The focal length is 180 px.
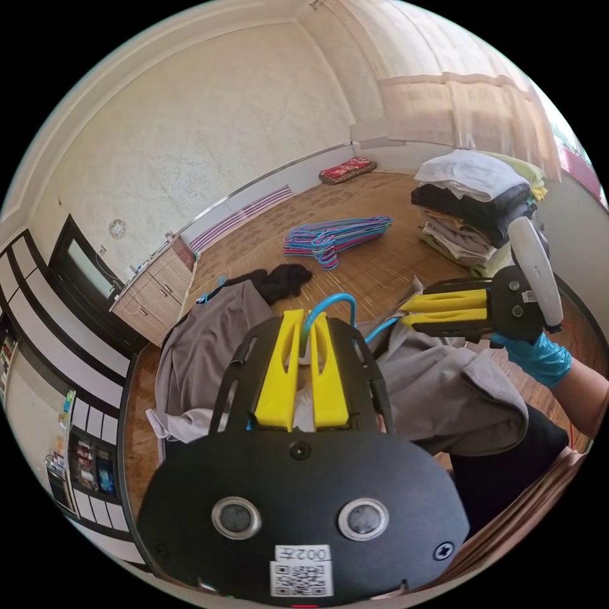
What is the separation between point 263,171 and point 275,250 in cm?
131.8

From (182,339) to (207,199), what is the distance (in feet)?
5.342

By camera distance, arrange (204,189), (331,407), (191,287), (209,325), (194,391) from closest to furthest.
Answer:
(331,407) → (194,391) → (209,325) → (191,287) → (204,189)

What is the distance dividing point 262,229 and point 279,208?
18.61 inches

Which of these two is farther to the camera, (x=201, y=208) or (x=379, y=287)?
(x=201, y=208)

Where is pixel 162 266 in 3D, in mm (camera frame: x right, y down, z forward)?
(-1390, -411, 1352)

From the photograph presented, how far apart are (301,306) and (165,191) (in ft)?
6.570

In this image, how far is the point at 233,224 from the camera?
174.4 cm

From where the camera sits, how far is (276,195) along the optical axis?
5.698 feet

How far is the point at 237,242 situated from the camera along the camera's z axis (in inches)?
55.68

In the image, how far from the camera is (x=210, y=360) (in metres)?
0.525

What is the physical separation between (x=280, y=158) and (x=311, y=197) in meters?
0.660

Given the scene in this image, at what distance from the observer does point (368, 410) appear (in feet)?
0.202

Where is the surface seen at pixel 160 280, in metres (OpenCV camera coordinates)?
(-1.458, -0.289, 1.417)

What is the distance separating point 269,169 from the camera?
1.553m

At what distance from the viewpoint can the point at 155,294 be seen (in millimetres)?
1454

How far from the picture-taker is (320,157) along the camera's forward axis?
162.1 centimetres

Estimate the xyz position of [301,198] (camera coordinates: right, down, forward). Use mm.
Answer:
(-61, -1105, 1601)

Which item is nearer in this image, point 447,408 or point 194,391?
point 447,408

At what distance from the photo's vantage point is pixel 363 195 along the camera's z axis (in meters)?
1.111

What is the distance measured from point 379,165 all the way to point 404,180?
654mm

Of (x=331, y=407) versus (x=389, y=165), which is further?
(x=389, y=165)

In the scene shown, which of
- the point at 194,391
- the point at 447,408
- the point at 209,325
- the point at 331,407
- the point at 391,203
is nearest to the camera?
the point at 331,407
